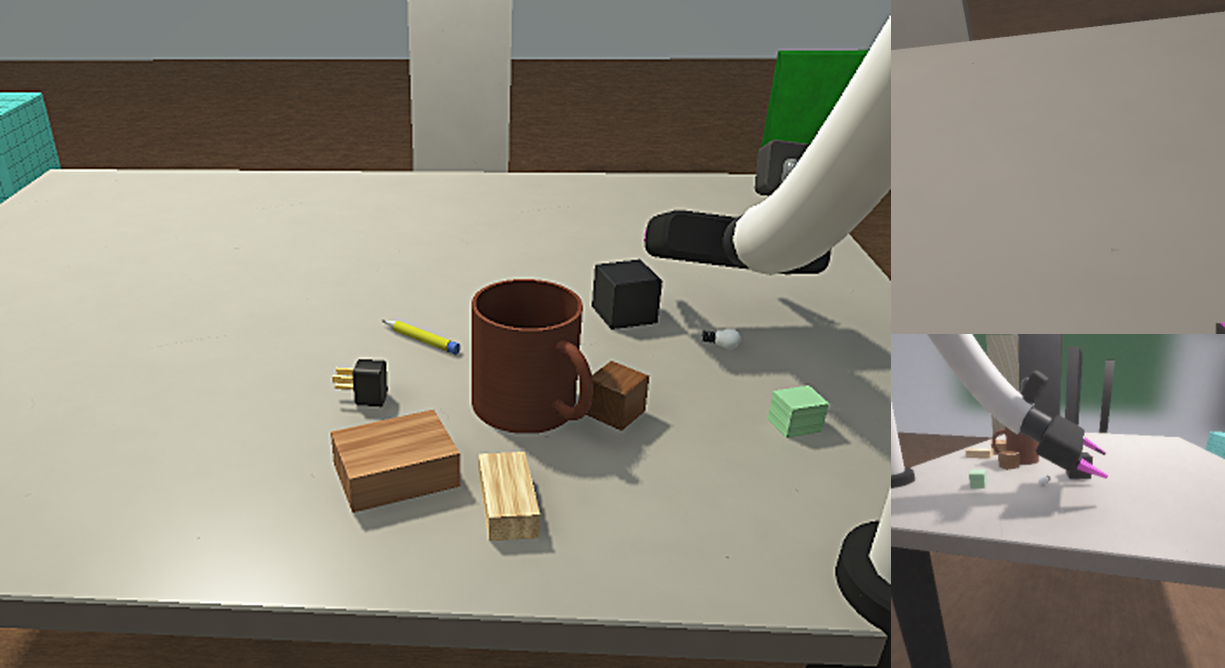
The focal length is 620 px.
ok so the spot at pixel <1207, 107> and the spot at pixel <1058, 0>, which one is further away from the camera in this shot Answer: spot at pixel <1058, 0>
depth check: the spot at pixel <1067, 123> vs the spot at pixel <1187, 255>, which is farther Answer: spot at pixel <1067, 123>
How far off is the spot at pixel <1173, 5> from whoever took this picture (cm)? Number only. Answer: 257.0
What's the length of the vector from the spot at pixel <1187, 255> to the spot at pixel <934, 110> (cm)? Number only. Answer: 20.8
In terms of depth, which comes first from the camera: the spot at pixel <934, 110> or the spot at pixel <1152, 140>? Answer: spot at pixel <1152, 140>
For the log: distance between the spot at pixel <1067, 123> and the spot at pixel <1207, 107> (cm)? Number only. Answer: 8.0
